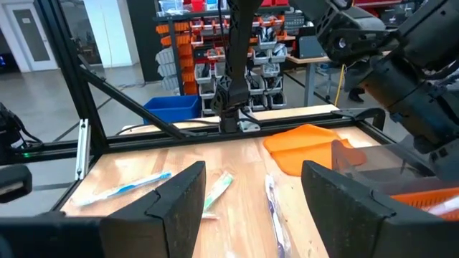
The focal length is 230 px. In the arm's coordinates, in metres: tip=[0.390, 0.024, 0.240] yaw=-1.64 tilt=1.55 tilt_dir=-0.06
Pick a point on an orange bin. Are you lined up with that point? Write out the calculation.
Orange bin: pixel (421, 200)
Where the gripper would land if lowered vertically: below the image
Gap right in the image ≈ 0.249 m
Gap up in the image ≈ 0.178 m
Image right, in the arm's axes = (cos(yaw), sin(yaw)) = (cos(-1.64), sin(-1.64)) = (-0.069, -0.998)
Image up, in the arm's axes = (-sin(yaw), cos(yaw)) = (0.998, -0.069)
Move = gap right * image right + gap up * image up = 0.249 * (-0.069, -0.998) + 0.178 * (0.998, -0.069) = (0.160, -0.261) m
Target = tip + move = (0.390, 0.024) + (0.160, -0.261) = (0.550, -0.237) m
Length of the move = sqrt(0.160^2 + (-0.261)^2) = 0.306 m
Lined up (within 0.02 m)? 0.306 >= 0.02, so no
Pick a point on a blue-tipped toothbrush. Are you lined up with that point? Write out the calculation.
Blue-tipped toothbrush: pixel (155, 178)
Where the gripper would land if lowered vertically: below the image
Gap right in the image ≈ -0.199 m
Gap up in the image ≈ 0.335 m
Image right, in the arm's axes = (cos(yaw), sin(yaw)) = (cos(-1.64), sin(-1.64)) = (-0.069, -0.998)
Image up, in the arm's axes = (-sin(yaw), cos(yaw)) = (0.998, -0.069)
Move = gap right * image right + gap up * image up = -0.199 * (-0.069, -0.998) + 0.335 * (0.998, -0.069) = (0.348, 0.175) m
Target = tip + move = (0.390, 0.024) + (0.348, 0.175) = (0.738, 0.199) m
Length of the move = sqrt(0.348^2 + 0.175^2) = 0.390 m
Lined up (within 0.02 m)? 0.390 >= 0.02, so no
